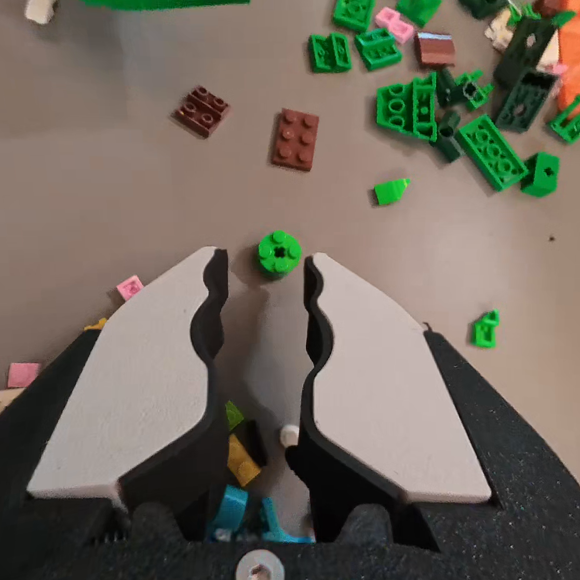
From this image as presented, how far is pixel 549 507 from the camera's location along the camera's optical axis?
0.06m

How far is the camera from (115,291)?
5.88 inches

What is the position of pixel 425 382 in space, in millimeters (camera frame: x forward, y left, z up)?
(82, -25, -18)

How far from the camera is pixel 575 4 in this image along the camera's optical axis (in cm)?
20.2

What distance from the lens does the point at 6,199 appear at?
0.15 meters

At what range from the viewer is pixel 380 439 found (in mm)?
71

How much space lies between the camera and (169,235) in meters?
0.16

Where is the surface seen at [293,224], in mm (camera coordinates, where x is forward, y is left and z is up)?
(168, 0, 26)

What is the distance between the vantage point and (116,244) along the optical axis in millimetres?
153

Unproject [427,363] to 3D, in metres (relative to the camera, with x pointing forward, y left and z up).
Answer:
(0.087, -0.027, -0.015)

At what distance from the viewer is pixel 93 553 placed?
50 millimetres

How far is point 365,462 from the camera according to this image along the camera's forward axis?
6.7 cm
